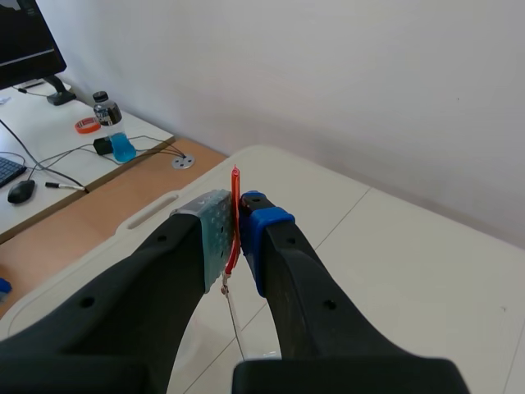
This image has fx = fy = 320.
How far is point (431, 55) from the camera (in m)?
0.507
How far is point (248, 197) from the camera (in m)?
0.122
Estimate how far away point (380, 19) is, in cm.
52.5
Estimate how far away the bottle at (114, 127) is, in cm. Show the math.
True span ≈ 22.6 cm
Edges: (98, 92), (129, 160)
Span in pixels = sqrt((129 - 98)^2 + (160 - 92)^2) = 75 px
Depth = focal length * true span / span in pixels = 320 * 22.6 / 75 = 96.4 cm
